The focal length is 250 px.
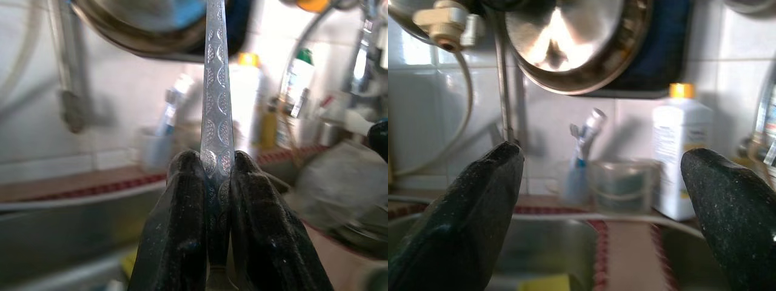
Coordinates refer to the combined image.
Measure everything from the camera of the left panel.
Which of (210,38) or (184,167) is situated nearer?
(184,167)

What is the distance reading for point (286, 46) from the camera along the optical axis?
23.07 inches

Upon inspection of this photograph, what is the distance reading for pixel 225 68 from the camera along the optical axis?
0.385 feet

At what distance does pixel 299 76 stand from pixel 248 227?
59.2cm

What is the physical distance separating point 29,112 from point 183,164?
1.304 feet

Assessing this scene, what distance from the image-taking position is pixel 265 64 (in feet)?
1.878

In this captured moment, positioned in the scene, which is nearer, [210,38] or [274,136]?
[210,38]

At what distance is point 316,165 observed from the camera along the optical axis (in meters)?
0.590

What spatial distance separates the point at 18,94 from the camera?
36.7cm

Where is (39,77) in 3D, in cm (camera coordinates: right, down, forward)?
(-23.8, -10.3, 37.2)

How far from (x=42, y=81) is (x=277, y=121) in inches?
19.84

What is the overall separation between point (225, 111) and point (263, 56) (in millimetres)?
513

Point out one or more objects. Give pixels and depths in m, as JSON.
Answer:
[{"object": "slim patterned metal utensil handle", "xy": [216, 109], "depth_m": 0.108}]

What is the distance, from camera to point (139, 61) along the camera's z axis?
1.438 feet

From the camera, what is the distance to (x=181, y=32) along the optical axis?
0.386 meters

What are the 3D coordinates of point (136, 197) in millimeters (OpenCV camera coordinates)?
(-101, 93, 422)

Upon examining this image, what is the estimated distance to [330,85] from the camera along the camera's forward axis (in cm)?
71.6

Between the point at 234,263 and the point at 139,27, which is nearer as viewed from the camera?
the point at 234,263
